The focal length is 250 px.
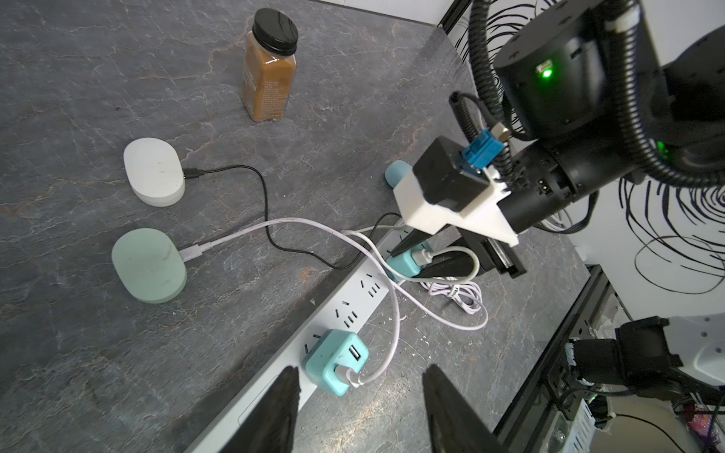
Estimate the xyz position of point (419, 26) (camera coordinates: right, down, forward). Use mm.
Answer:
(150, -476, 635)

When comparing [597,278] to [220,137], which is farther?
[597,278]

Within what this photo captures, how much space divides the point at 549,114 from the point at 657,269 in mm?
665

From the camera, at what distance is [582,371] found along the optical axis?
1.351 ft

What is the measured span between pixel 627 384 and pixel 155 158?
25.53 inches

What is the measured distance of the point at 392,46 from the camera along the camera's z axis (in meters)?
0.544

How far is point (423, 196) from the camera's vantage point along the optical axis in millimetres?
156

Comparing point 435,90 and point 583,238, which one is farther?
point 583,238

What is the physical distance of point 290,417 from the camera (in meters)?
0.081

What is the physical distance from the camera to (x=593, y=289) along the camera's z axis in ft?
1.856

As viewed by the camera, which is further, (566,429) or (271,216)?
(566,429)

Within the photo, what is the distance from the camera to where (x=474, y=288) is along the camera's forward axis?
0.379 metres

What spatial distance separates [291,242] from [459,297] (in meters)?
0.246

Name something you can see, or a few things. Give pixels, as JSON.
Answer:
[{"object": "white cable", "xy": [299, 223]}, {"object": "black cable", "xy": [265, 198]}]

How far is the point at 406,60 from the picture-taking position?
0.548 m

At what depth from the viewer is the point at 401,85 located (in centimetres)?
50.8

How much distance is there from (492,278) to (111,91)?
0.549m

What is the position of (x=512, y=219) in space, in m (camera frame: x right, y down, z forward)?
(0.128, -0.008, 0.212)
